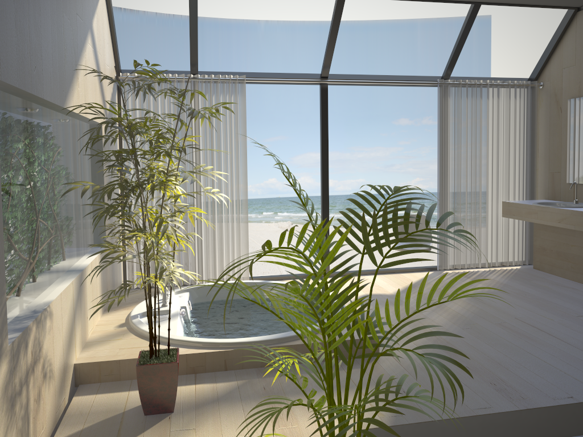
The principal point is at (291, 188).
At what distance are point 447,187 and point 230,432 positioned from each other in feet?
12.8

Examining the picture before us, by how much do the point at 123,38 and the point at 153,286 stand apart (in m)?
10.8

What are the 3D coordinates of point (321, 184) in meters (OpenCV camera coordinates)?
(0.32, -0.04, 5.34)

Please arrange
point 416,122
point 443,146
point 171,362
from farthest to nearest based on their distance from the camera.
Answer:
1. point 416,122
2. point 443,146
3. point 171,362

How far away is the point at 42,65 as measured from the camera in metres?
2.37

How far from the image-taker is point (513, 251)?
5683 millimetres

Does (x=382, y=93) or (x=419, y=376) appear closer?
(x=419, y=376)

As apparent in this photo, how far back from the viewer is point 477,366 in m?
3.03

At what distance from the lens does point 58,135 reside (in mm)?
2807

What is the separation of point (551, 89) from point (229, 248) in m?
3.87

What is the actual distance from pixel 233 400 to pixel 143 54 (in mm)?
13220

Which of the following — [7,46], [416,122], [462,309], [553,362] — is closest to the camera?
[7,46]

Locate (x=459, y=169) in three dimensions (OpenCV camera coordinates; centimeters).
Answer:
(184, -20, 550)

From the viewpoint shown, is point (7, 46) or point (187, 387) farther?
point (187, 387)

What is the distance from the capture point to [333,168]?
51.7ft

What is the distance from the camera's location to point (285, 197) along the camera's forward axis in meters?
15.7

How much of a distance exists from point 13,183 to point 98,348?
1.40m

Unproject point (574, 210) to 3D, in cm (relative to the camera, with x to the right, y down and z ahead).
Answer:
(253, 20, 451)

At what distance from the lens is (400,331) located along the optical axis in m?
3.67

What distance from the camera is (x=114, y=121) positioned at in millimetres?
2452

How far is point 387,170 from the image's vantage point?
15.7 m

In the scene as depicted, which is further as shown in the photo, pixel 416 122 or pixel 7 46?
pixel 416 122

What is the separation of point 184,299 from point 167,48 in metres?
11.9
